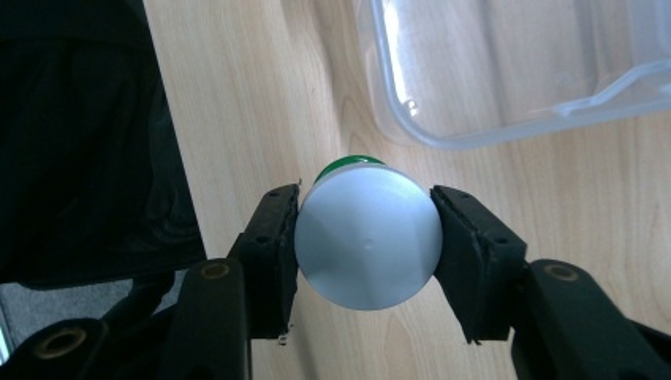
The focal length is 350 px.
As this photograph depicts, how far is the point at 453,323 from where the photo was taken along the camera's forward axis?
0.912 feet

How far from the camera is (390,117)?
26.3cm

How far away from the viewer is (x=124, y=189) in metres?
0.343

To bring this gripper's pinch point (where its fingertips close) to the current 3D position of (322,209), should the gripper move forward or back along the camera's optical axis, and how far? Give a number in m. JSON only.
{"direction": "back", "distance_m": 0.026}

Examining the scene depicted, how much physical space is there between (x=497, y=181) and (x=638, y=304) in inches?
6.21

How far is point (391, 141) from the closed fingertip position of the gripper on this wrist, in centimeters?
16.2

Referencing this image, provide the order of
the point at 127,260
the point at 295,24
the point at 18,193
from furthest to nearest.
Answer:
the point at 127,260 > the point at 18,193 > the point at 295,24

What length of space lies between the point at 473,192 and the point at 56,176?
354 mm

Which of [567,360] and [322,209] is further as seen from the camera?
[322,209]

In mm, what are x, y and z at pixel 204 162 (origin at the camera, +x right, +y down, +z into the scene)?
(-100, -21, 265)

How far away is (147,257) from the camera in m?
0.431

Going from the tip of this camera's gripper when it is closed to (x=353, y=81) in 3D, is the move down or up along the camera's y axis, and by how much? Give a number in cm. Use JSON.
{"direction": "up", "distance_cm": 8.8}

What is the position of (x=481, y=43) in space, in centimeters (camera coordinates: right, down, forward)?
(11.2, -11.1, 26.0)

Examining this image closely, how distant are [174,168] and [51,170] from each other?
3.87 inches

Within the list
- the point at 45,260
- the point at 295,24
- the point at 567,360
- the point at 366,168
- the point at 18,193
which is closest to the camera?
the point at 567,360

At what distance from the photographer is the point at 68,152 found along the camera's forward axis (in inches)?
11.72

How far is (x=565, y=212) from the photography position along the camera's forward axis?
0.272 m

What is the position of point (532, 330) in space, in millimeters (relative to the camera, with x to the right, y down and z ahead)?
(38, 27, 65)

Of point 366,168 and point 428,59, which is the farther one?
point 428,59

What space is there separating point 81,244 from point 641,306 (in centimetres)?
52.0

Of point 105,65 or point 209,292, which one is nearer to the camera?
point 209,292

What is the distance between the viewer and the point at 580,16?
0.259 metres

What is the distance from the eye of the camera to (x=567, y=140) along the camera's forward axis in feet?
0.877

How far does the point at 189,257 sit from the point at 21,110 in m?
0.226

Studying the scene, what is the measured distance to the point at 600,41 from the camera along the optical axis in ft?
0.857

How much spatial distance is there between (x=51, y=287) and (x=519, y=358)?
569 mm

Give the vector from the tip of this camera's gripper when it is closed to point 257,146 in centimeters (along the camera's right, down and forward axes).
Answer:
(-6.8, -4.0, 15.2)
